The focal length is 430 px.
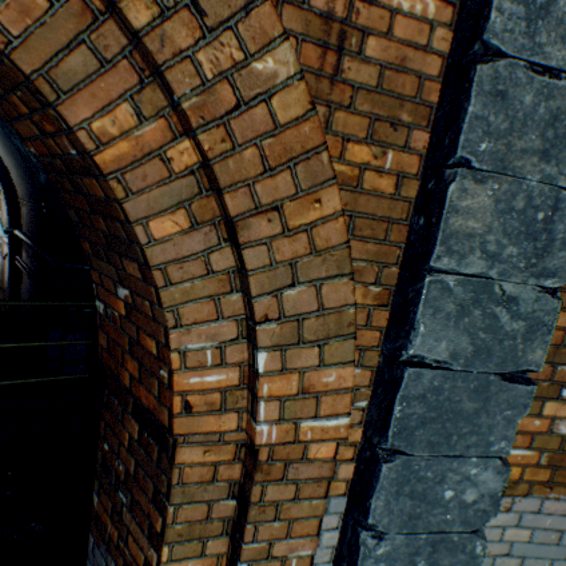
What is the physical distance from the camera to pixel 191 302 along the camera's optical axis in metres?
1.54

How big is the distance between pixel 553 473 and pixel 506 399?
78 centimetres

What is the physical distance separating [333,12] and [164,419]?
1.64 metres

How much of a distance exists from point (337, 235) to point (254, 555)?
1.36 metres

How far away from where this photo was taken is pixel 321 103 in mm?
1598

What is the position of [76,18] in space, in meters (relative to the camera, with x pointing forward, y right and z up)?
(1.19, -0.59, 0.75)

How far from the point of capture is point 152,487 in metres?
1.83

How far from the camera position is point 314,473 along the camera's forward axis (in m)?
1.78

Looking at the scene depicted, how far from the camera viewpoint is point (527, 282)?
72.9 inches

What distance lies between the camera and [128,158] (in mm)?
1341

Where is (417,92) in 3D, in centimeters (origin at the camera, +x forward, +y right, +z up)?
(174, 51, 73)

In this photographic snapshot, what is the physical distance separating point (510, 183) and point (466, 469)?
4.00ft

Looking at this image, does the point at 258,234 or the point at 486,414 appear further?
the point at 486,414

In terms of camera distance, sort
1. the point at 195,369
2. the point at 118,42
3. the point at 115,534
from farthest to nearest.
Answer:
the point at 115,534, the point at 195,369, the point at 118,42

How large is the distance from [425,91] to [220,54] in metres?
0.88

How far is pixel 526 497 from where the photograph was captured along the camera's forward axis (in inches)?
92.8

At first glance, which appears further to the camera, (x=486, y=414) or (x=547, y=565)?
(x=547, y=565)

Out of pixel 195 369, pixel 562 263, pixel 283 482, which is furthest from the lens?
pixel 562 263

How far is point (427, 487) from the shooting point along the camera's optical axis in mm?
1907

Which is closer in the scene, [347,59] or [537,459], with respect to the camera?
[347,59]

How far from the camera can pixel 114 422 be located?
7.06 ft

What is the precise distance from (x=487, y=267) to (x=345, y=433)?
866 mm

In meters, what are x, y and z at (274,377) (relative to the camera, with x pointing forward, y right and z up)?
(1.59, -0.04, -0.36)
